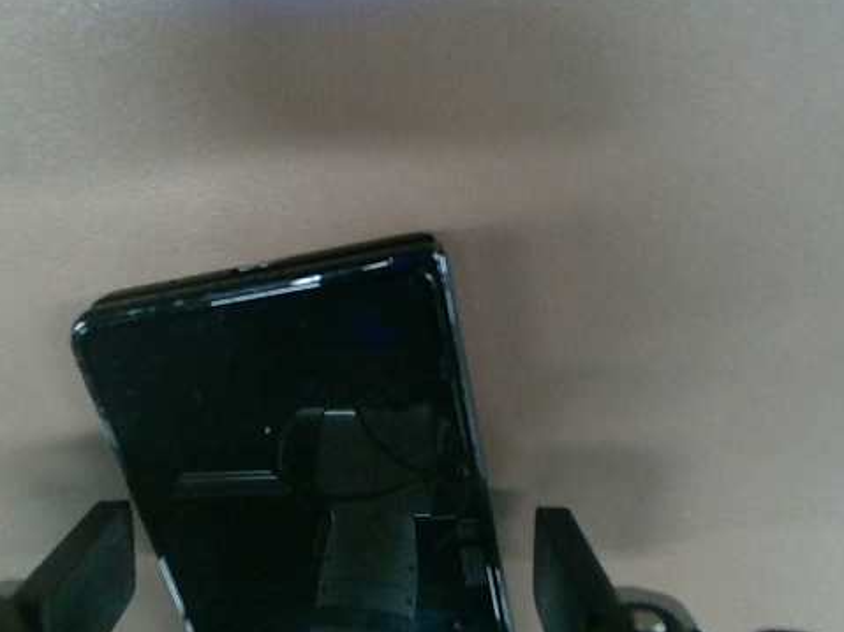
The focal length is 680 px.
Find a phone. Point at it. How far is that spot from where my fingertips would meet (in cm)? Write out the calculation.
Where the fingertips would meet: at (340, 521), depth ≈ 16.4 cm
Phone: at (284, 402), depth ≈ 13.2 cm
Ahead = object depth - fingertip depth = 13.2 - 16.4 = -3.2 cm
Right of the fingertips ≈ -0.9 cm
Down from the fingertips ≈ -3.5 cm
Straight-line distance = √(ahead² + right² + down²) = √((-3.2)² + (-0.9)² + (-3.5)²) = 4.8 cm
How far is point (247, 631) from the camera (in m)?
0.151
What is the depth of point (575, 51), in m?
0.118
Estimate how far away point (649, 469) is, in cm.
14.8
